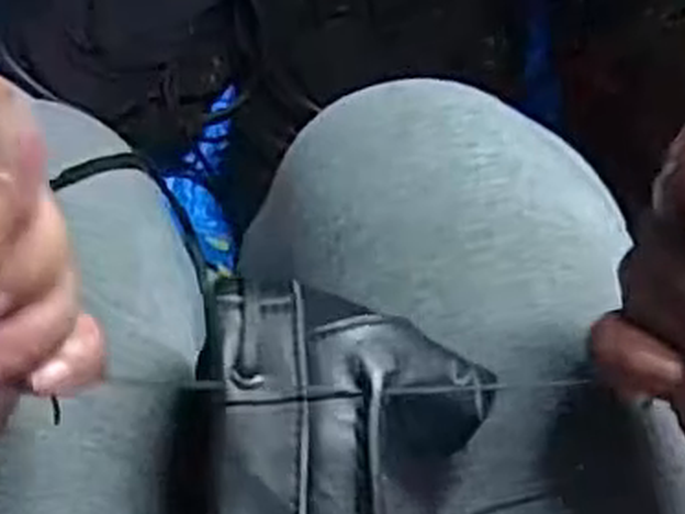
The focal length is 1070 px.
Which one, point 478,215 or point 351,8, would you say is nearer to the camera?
point 478,215

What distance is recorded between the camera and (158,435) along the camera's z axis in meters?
0.322

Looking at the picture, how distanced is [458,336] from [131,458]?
4.16 inches

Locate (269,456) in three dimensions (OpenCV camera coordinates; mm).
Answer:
(-19, 52, 276)

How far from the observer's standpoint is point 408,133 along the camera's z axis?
1.178 ft

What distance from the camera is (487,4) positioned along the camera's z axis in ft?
2.634

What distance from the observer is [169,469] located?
1.064 feet

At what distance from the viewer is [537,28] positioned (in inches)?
31.30

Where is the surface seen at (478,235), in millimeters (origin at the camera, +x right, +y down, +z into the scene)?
(41, -7, 341)

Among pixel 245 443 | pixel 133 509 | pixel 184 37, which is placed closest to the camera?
pixel 245 443

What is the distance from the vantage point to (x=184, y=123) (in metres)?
0.779

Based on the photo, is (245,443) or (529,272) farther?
(529,272)

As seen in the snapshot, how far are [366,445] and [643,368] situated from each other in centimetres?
7.2

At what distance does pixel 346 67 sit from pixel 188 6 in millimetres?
127

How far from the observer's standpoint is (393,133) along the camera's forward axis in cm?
36.1

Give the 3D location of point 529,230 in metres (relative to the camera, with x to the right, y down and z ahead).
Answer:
(0.057, -0.008, 0.344)

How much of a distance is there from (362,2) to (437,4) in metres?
0.055

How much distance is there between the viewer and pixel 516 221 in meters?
0.344

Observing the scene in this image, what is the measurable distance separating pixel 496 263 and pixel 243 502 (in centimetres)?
11.5

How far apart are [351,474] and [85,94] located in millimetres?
567

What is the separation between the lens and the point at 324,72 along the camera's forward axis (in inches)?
31.72

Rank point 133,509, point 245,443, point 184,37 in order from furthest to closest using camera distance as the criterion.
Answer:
point 184,37
point 133,509
point 245,443
